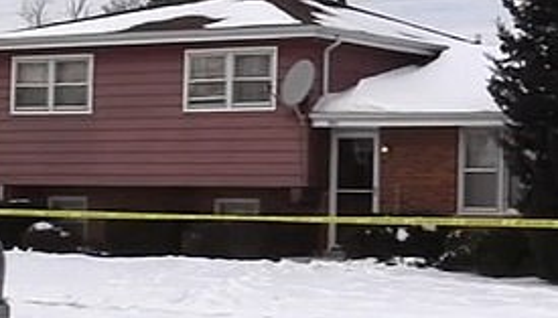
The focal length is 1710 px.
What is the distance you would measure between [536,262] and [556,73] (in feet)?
9.18

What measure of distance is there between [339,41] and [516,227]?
826 centimetres

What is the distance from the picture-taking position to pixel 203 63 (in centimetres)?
3251

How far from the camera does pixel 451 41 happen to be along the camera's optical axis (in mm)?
36481

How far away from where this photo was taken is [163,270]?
24.2m

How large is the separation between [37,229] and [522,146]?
8675mm

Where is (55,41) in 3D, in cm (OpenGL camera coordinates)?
(-445, 235, -3382)

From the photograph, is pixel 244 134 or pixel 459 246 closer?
pixel 459 246

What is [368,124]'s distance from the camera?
3084 centimetres

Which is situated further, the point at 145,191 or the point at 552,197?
the point at 145,191

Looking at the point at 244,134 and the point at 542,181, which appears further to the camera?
the point at 244,134

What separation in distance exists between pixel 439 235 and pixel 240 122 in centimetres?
558

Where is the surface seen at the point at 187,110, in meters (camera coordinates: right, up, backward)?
(-1.73, 0.92, -32.42)

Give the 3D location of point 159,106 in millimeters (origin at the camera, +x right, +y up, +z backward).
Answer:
(-2301, 1014, -32781)

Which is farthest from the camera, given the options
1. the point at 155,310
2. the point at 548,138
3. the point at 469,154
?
the point at 469,154

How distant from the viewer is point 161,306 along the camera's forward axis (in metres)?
18.7

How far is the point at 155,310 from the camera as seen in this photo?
1798 cm

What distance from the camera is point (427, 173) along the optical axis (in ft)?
102

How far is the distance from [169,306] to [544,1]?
965 cm

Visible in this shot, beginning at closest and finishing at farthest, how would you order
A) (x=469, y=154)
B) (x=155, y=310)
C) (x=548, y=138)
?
(x=155, y=310), (x=548, y=138), (x=469, y=154)

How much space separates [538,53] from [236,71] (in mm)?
7859

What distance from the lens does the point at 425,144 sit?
102ft

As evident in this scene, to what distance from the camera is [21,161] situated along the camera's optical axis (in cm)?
3399
